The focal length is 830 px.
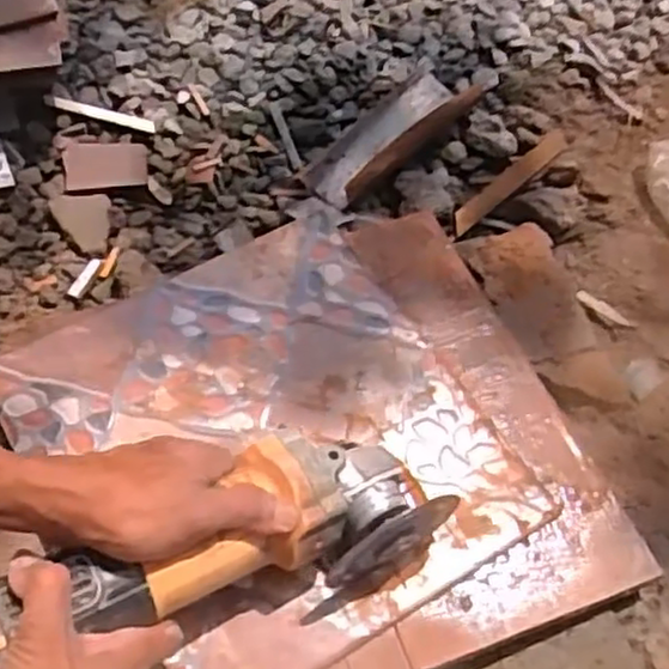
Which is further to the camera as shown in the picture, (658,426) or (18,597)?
(658,426)

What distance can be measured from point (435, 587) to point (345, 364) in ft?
0.56

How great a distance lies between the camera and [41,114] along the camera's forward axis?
0.82m

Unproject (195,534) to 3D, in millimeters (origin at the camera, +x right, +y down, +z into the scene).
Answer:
(-73, 105, 438)

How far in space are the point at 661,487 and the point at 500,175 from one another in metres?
0.36

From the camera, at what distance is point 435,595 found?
1.786 feet

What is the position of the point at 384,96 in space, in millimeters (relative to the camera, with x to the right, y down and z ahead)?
(54, -256, 893)

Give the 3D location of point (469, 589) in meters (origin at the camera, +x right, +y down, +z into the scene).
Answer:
(0.086, 0.164, 0.549)

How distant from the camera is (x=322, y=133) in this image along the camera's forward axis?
2.835ft

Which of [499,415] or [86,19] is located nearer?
[499,415]

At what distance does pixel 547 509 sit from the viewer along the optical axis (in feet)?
1.90

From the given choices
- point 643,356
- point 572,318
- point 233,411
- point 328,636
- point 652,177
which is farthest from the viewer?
point 652,177

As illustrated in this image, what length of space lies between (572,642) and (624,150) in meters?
0.55

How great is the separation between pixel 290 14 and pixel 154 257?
1.130 feet

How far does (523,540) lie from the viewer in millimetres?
568

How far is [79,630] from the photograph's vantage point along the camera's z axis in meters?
0.42

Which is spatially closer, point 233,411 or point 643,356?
point 233,411

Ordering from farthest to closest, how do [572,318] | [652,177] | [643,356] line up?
1. [652,177]
2. [643,356]
3. [572,318]

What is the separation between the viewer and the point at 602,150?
91.5cm

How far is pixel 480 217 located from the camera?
0.82 m

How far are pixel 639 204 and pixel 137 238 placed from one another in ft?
1.68

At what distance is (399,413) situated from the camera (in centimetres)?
60.4

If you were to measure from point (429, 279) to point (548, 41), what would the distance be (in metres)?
0.44
